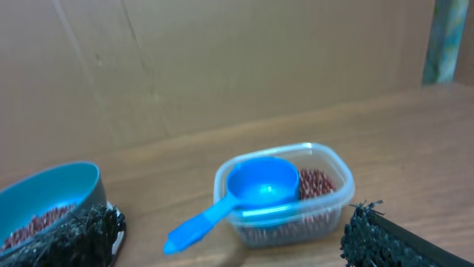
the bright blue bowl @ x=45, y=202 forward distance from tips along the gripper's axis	8.3 inches.
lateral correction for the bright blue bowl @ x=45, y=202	Left.
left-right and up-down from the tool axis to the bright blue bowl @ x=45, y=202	Left 11.4 inches; down 6.9 inches.
